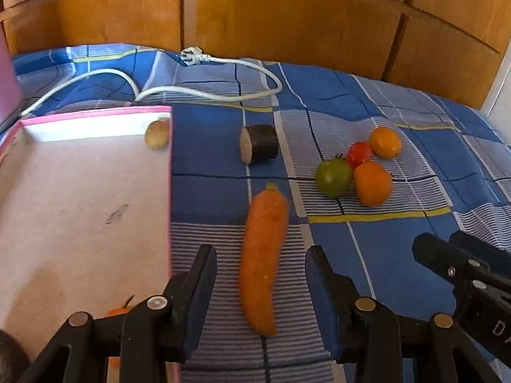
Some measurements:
> Suppose the image were accidentally flipped horizontally. Would the potato then show up to the right or left of the orange carrot?
right
> Rebuilding this photo as paper cutout layers, should the orange carrot be placed behind the dark cut chunk?
no
> Which way could the potato slide in the image and risk hitting the orange carrot, left or right?
right
> In a depth map from this camera where larger values mean farther, would the orange carrot have a larger value than the dark cut chunk?
no
